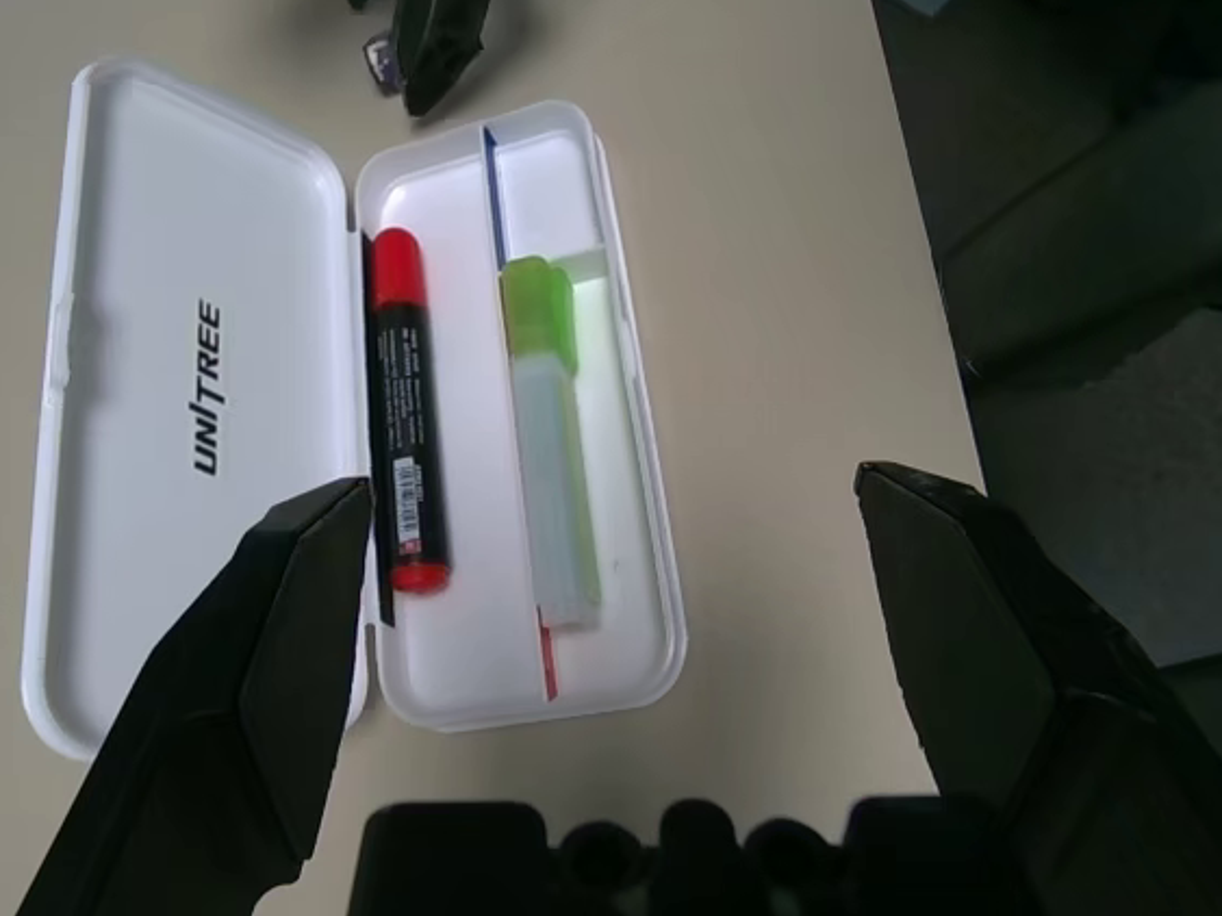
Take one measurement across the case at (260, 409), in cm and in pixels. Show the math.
Physical span ≈ 16.1 cm
Endpoints: (42, 409), (647, 409)
Span in pixels = 647 − 42 = 605 px
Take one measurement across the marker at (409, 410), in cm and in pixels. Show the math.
Physical span ≈ 1.6 cm
Endpoints: (382, 413), (434, 408)
Span in pixels = √((434 − 382)² + (413 − 408)²) = 52 px
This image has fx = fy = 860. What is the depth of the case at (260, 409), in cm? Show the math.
Distance = focal length × physical span / span in pixels = 860 × 16.1 / 605 = 22.9 cm
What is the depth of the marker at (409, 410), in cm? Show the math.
Distance = focal length × physical span / span in pixels = 860 × 1.6 / 52 = 26.5 cm
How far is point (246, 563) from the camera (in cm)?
9.4
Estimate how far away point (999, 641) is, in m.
0.084
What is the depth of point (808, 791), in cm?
21.9
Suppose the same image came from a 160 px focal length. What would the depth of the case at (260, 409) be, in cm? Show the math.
Distance = focal length × physical span / span in pixels = 160 × 16.1 / 605 = 4.3 cm
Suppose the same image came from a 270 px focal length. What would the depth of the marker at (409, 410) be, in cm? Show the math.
Distance = focal length × physical span / span in pixels = 270 × 1.6 / 52 = 8.3 cm
